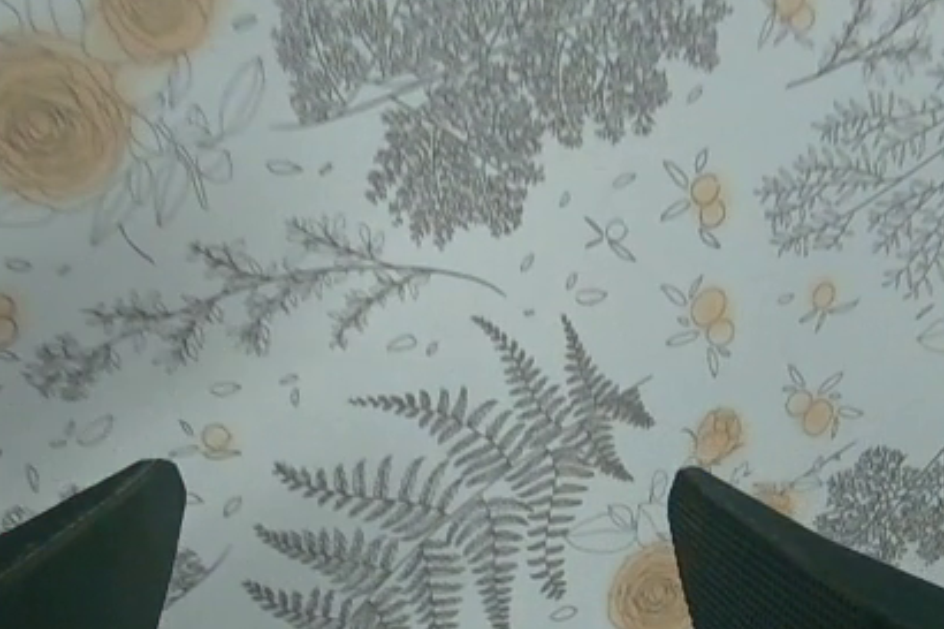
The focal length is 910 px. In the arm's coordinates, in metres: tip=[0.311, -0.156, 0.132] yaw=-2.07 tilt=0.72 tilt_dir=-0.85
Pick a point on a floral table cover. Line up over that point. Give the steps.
Floral table cover: pixel (427, 176)
Where the gripper would land: (309, 358)
Offset right in the image ~ 0.034 m
Offset up in the image ~ 0.050 m
Image right, in the arm's axes = (cos(yaw), sin(yaw)) = (cos(-2.07), sin(-2.07)) = (-0.479, -0.878)
Image up, in the arm's axes = (-sin(yaw), cos(yaw)) = (0.878, -0.479)
Move = offset right * image right + offset up * image up = 0.034 * (-0.479, -0.878) + 0.050 * (0.878, -0.479) = (0.028, -0.054) m
Target = tip + move = (0.311, -0.156) + (0.028, -0.054) = (0.339, -0.210) m
Length of the move = sqrt(0.028**2 + (-0.054)**2) = 0.061 m
Lined up before moving (within 0.02 m)? 0.061 >= 0.02, so no
